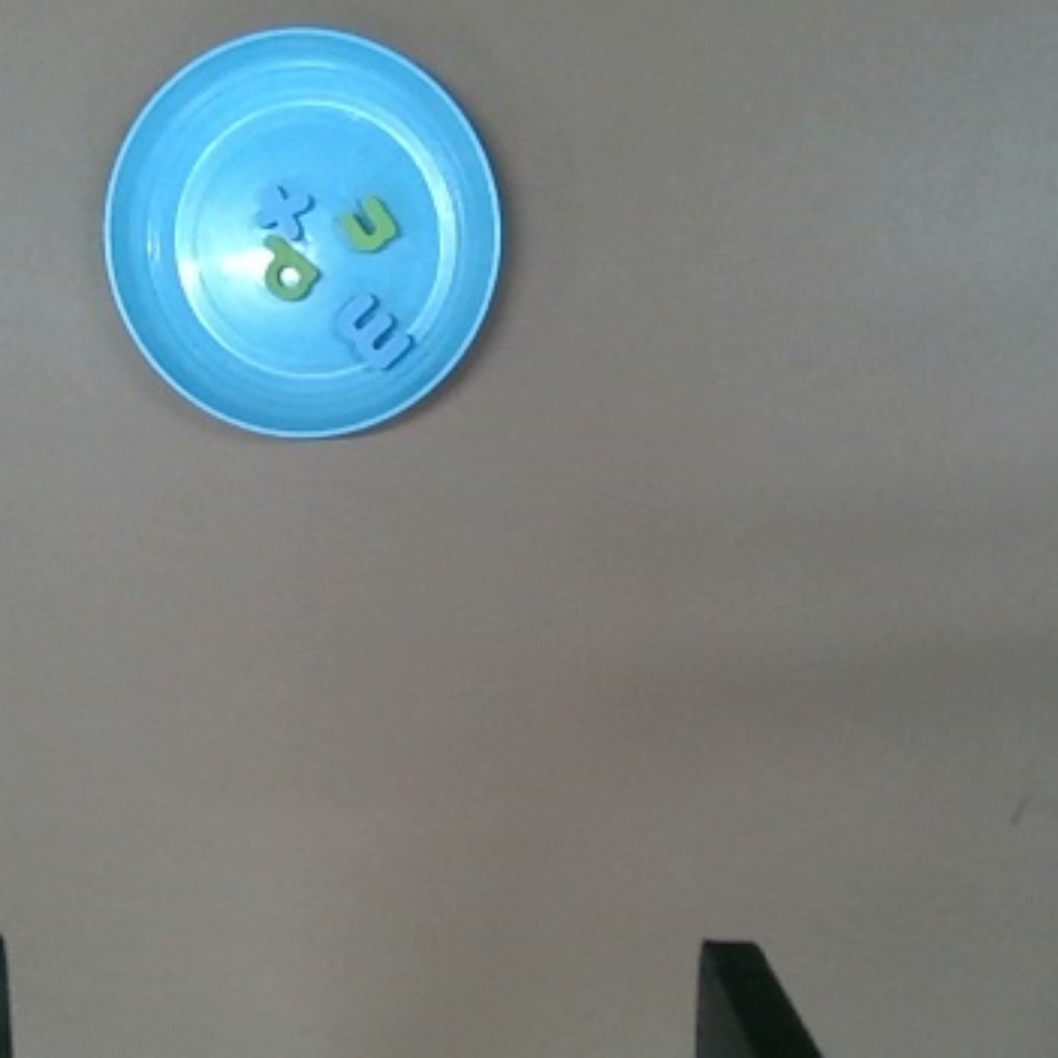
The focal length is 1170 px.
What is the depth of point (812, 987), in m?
0.663
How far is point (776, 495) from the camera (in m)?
0.620
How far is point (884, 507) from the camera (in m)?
0.620
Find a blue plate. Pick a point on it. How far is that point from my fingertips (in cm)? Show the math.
Where the fingertips would meet: pixel (352, 1006), depth: about 16.4 cm
Blue plate: pixel (305, 221), depth: about 59.9 cm
Forward = object depth - fingertip depth = 59.9 - 16.4 = 43.5 cm
Right of the fingertips: about -5.1 cm
Down from the fingertips: about -23.8 cm
Straight-line distance = sqrt(forward^2 + right^2 + down^2) = sqrt(43.5^2 + (-5.1)^2 + (-23.8)^2) = 49.8 cm
